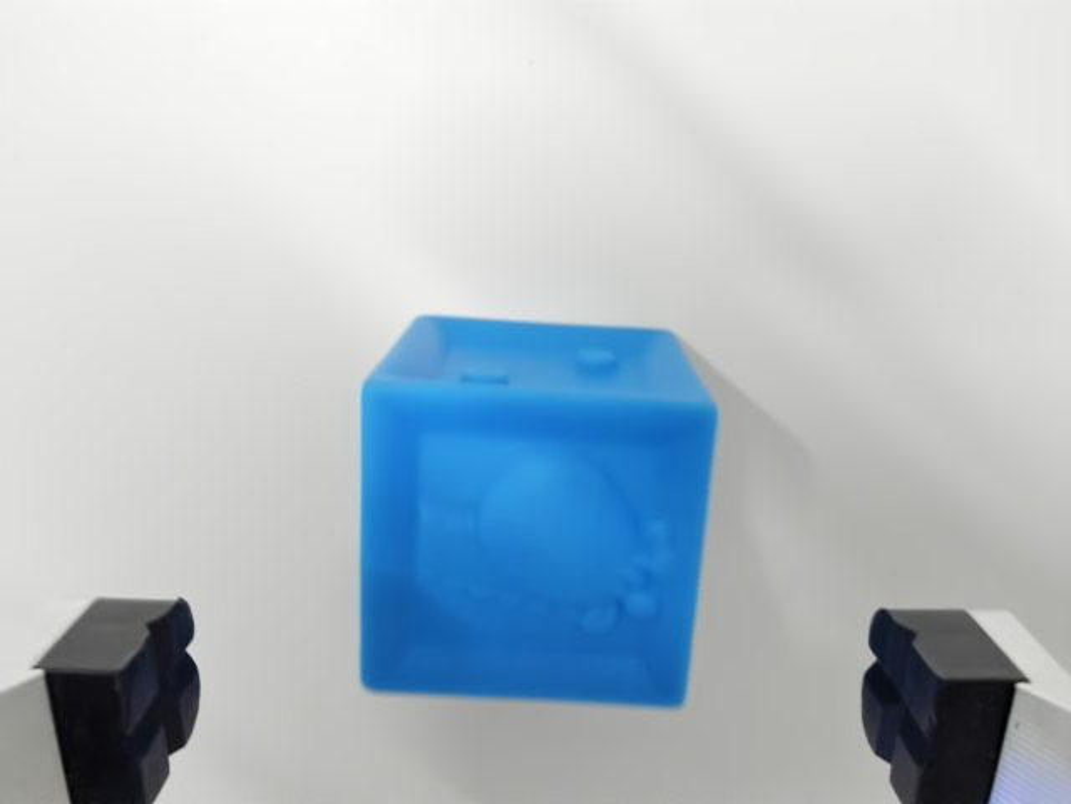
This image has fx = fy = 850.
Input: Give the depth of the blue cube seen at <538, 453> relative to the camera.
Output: Approximately 13.2 centimetres.
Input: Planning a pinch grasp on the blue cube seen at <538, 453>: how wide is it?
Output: Around 5.3 centimetres, I'd say.
